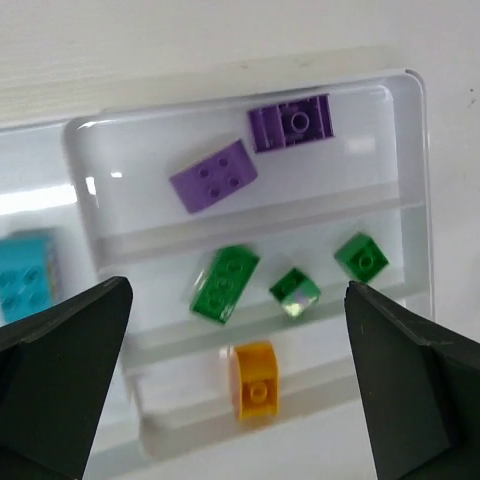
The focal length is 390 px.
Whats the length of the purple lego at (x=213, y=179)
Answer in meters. 0.06 meters.
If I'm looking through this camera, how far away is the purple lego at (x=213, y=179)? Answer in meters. 0.29 meters.
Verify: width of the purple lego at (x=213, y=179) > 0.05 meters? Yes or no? No.
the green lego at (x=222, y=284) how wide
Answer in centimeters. 3 centimeters.
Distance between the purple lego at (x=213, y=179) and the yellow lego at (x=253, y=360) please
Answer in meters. 0.14 meters.
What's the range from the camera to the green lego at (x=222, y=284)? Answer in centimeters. 32 centimeters.
